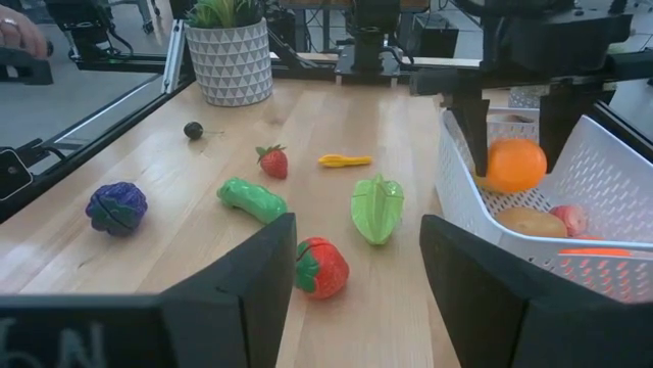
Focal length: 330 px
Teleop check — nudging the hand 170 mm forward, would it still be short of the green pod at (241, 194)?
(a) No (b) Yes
(b)
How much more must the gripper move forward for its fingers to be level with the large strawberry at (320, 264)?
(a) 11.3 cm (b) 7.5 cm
(a)
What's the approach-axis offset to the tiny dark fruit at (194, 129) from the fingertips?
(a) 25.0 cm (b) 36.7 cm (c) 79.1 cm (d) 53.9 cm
(b)
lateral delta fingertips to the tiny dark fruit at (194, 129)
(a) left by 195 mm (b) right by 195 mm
(a)
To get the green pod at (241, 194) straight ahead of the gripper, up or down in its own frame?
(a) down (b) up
(a)
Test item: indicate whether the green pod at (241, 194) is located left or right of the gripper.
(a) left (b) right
(a)
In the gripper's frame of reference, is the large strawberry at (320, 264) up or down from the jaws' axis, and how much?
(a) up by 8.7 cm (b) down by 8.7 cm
(b)
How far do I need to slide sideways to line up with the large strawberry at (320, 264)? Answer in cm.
Left by 1.4 cm
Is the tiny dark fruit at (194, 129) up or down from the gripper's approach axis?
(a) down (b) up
(a)
